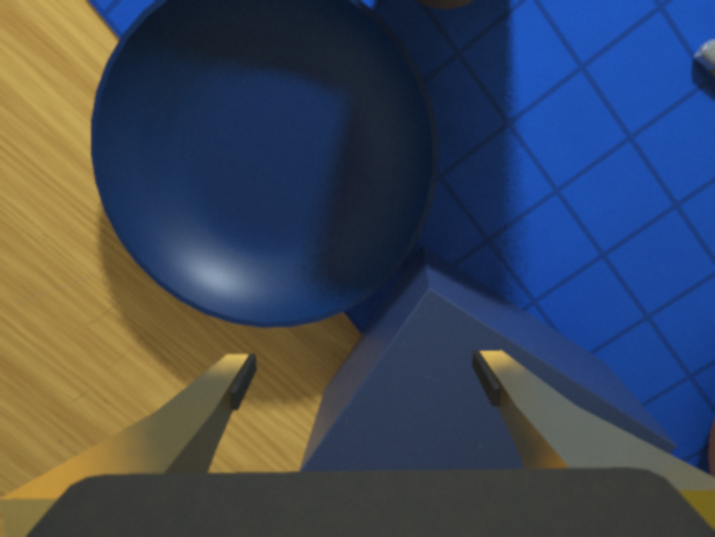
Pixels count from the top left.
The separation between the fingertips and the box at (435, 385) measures 79 mm.
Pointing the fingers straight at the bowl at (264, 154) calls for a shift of 51 mm to the left and 54 mm up.
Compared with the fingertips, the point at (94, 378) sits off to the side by 163 mm to the left.
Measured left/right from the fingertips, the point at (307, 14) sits 26 mm to the left.
